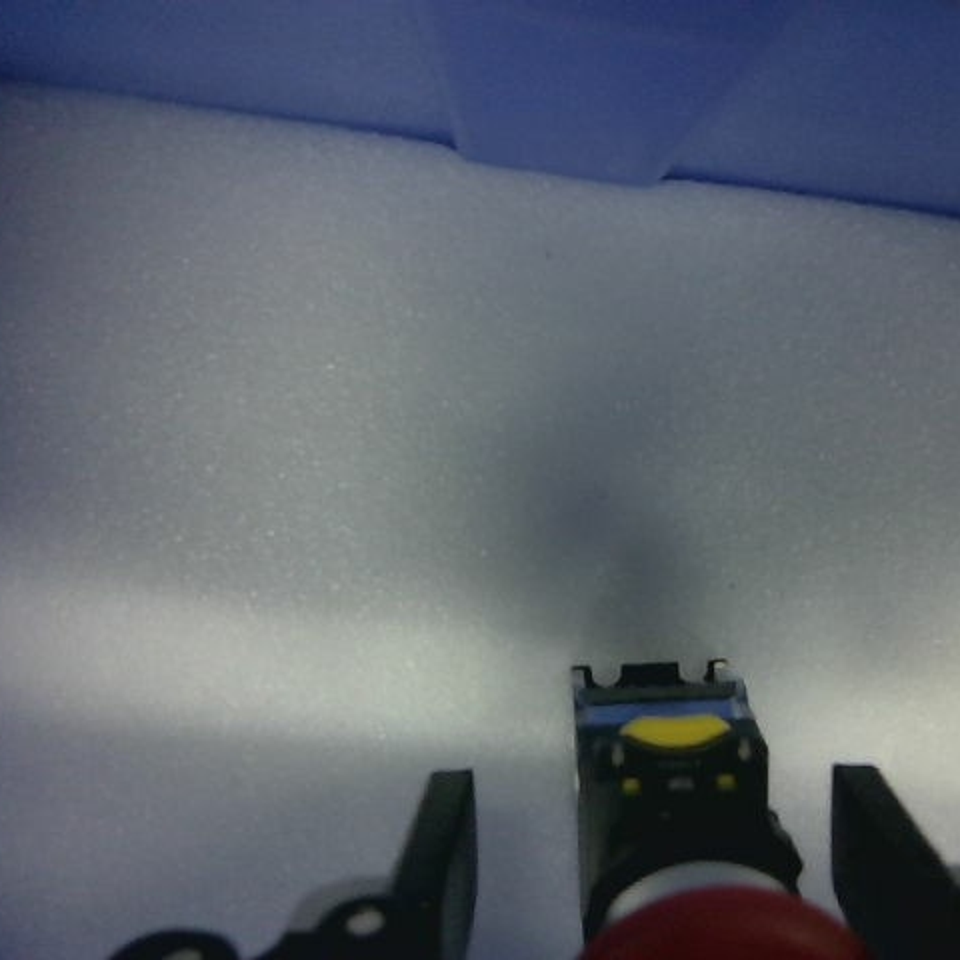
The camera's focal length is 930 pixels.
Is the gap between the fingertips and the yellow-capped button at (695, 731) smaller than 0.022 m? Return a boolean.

false

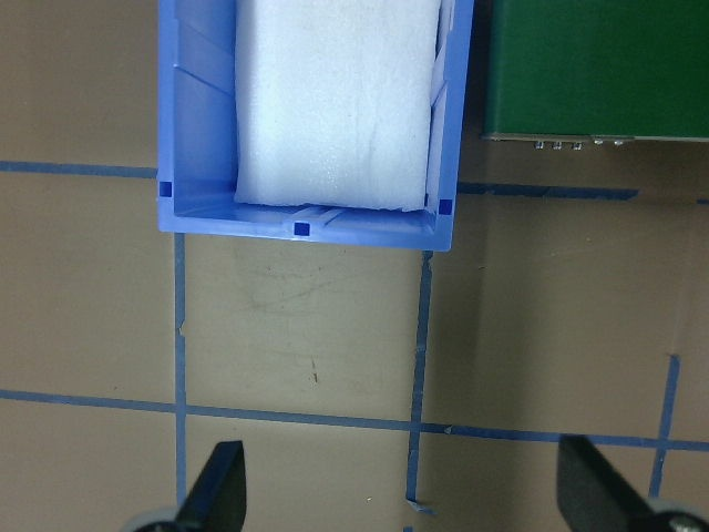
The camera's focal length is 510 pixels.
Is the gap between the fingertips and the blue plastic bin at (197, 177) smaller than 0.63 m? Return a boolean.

true

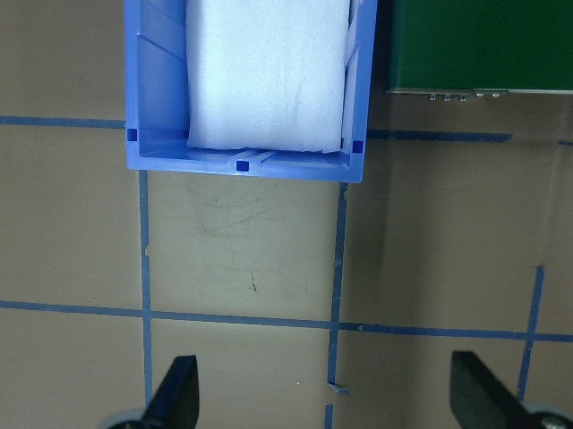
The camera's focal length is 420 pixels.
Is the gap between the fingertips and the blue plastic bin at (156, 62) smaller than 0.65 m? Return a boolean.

true

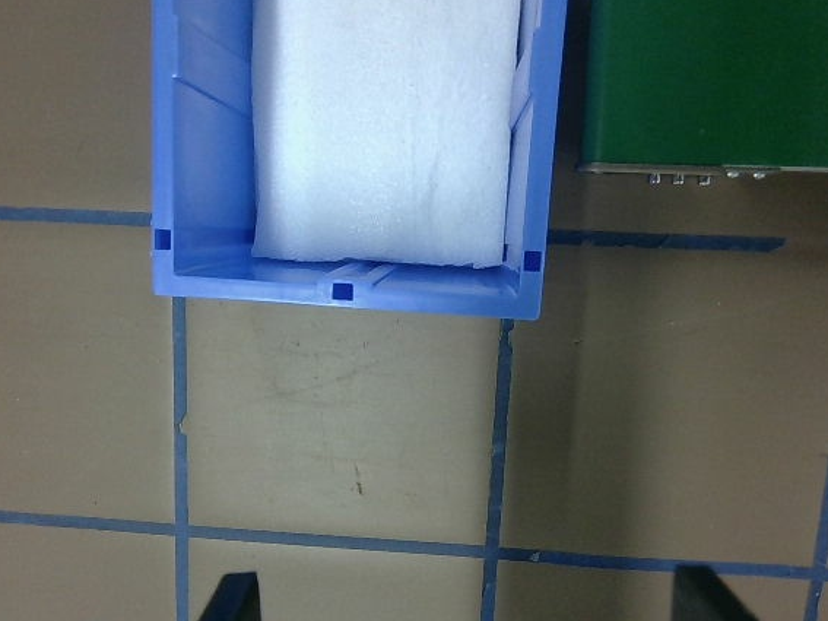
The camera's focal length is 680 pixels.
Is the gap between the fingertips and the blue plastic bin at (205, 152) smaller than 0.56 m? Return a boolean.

true

